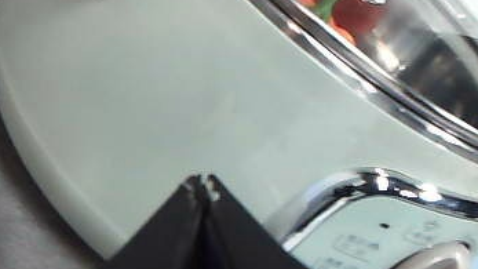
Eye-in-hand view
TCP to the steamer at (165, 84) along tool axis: 8.4 cm
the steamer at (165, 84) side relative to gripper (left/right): left
